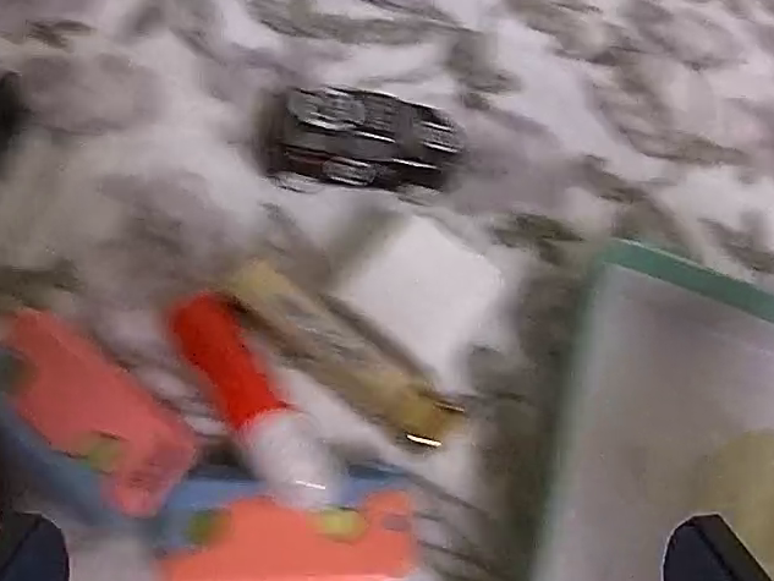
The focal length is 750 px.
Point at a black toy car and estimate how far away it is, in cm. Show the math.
Position in the image: (334, 136)
Edge pixels: (264, 127), (464, 151)
Span in pixels = √((464 − 264)² + (151 − 127)²) = 201 px
Real span ≈ 7.3 cm
Depth = focal length × real span ÷ span in pixels = 750 × 7.3 ÷ 201 = 27.2 cm
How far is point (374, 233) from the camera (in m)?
0.263
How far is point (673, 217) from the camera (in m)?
0.289
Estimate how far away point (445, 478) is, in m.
0.231
